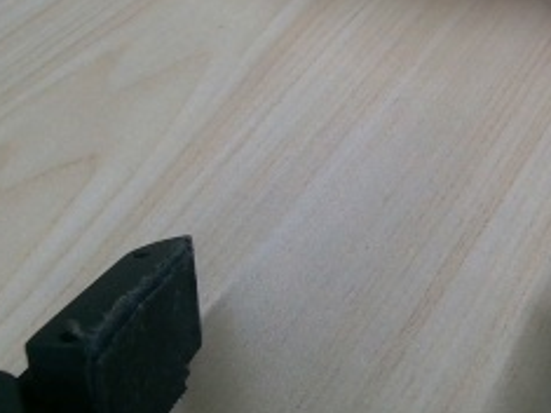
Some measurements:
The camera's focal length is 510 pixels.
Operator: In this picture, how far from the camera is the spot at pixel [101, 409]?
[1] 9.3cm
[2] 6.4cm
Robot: [2] 6.4cm
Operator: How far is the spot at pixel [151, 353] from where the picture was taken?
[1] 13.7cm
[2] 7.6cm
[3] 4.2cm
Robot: [2] 7.6cm
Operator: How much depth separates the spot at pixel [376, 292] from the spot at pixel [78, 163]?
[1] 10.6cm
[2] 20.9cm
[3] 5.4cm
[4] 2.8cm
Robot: [4] 2.8cm
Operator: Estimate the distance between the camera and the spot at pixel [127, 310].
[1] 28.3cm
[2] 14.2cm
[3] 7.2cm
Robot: [3] 7.2cm
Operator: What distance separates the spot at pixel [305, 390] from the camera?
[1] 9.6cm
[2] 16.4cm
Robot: [1] 9.6cm
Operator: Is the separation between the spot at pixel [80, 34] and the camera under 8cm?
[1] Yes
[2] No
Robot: [2] No
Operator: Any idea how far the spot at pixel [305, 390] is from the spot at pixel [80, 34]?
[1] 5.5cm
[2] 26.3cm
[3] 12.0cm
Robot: [3] 12.0cm
